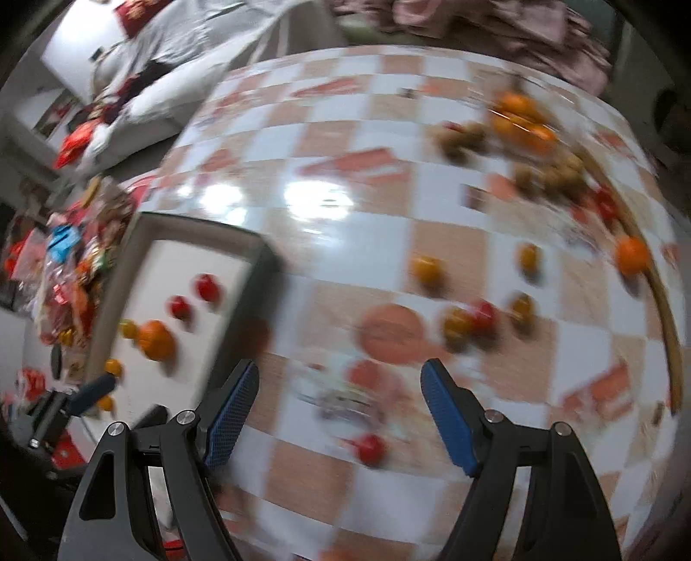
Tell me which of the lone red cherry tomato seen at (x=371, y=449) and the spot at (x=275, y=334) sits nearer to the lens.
The lone red cherry tomato seen at (x=371, y=449) is nearer.

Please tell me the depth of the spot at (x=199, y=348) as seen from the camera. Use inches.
8.2 inches.

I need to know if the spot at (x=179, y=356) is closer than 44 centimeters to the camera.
yes

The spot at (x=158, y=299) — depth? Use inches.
Around 9.4 inches.

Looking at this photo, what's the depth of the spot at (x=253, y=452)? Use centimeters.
17.7 centimeters.

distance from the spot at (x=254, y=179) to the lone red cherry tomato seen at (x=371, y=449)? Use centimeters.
I get 27.0 centimeters.

